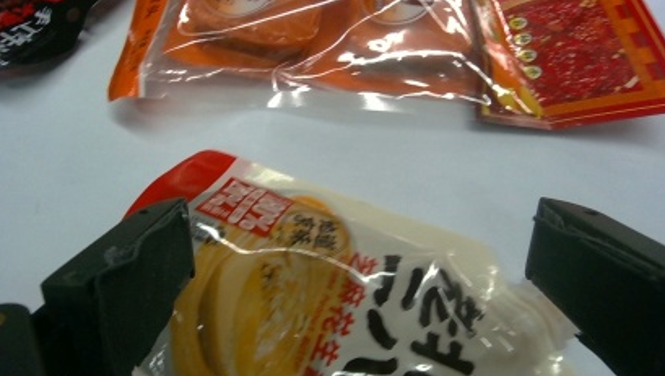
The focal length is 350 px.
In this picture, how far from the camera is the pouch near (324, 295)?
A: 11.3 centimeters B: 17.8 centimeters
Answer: A: 11.3 centimeters
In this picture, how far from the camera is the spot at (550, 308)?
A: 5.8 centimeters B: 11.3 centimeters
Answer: B: 11.3 centimeters
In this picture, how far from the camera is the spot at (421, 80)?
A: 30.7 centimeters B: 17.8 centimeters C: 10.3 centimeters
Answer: B: 17.8 centimeters
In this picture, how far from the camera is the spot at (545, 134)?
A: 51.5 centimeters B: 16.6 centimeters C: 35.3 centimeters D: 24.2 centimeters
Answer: B: 16.6 centimeters
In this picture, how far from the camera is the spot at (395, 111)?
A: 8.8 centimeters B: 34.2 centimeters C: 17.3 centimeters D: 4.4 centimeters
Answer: C: 17.3 centimeters
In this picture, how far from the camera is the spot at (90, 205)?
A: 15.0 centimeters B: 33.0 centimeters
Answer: A: 15.0 centimeters
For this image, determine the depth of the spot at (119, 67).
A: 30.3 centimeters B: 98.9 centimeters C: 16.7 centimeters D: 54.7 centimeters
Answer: C: 16.7 centimeters
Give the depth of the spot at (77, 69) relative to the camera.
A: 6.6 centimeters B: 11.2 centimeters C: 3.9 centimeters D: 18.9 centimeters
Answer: D: 18.9 centimeters
